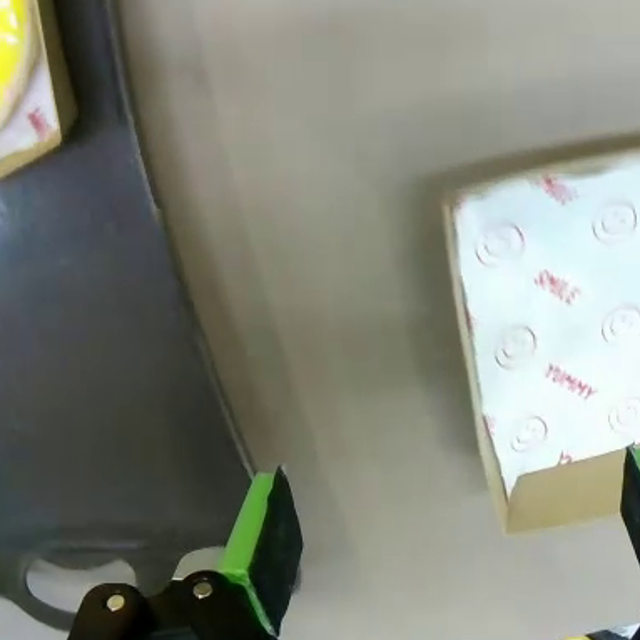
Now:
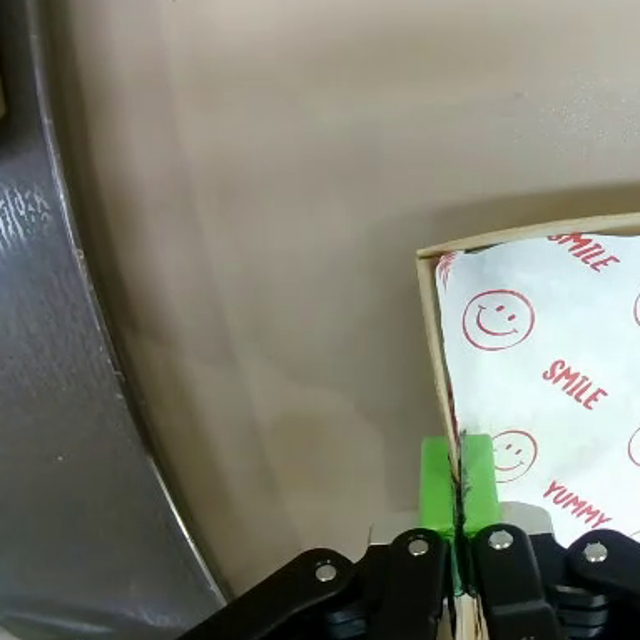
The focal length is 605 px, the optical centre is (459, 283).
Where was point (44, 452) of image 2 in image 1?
[102, 381]
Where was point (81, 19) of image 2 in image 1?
[135, 42]
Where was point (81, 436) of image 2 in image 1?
[135, 364]
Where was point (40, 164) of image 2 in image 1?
[107, 152]
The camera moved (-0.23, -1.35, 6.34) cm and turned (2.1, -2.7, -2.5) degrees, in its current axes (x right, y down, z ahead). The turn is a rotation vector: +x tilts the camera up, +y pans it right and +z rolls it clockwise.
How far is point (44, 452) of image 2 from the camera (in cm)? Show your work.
Match in image 1: (102, 381)
Lens distortion: too large to triangulate
Estimated depth: about 16.5 cm
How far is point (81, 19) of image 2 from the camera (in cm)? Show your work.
Match in image 1: (135, 42)
Lens distortion: too large to triangulate
Estimated depth: about 12.9 cm
